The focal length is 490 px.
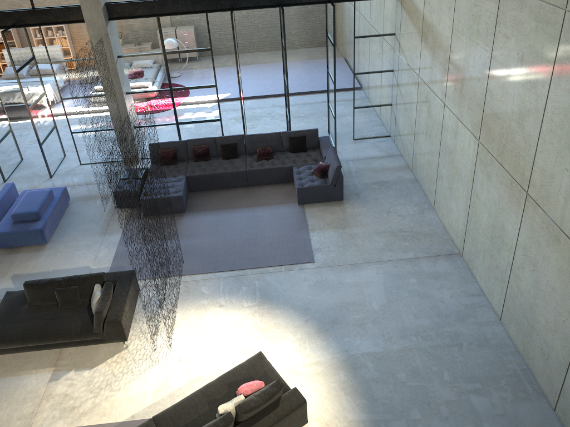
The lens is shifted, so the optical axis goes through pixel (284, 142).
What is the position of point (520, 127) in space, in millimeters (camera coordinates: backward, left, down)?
(-6146, -2959, -184)

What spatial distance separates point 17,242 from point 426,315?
295 inches

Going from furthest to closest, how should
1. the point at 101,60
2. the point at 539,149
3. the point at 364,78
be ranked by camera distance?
the point at 364,78, the point at 101,60, the point at 539,149

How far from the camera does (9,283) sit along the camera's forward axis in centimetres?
852

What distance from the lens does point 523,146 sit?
6.11m

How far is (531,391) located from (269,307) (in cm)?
374

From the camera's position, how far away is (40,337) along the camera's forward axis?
6963 millimetres

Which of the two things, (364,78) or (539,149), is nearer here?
(539,149)

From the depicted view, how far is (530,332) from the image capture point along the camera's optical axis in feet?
20.9

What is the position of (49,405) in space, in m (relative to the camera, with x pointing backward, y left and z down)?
(-6.44, 3.11, 3.47)

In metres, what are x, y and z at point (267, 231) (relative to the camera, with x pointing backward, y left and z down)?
(-9.35, 0.34, 1.71)

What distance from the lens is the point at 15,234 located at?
9195 millimetres

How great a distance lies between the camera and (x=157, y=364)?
22.6ft

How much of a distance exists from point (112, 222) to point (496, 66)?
7648mm

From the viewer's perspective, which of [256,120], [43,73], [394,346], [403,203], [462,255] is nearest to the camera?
[394,346]

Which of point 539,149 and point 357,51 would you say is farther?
point 357,51

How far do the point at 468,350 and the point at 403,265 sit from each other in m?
1.82

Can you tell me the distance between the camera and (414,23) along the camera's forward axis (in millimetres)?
9775

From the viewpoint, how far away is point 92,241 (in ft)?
30.9

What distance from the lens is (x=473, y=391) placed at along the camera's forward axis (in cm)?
625

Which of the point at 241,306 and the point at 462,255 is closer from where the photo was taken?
the point at 241,306

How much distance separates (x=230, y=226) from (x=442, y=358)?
14.8 ft

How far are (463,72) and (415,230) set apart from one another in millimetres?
3131
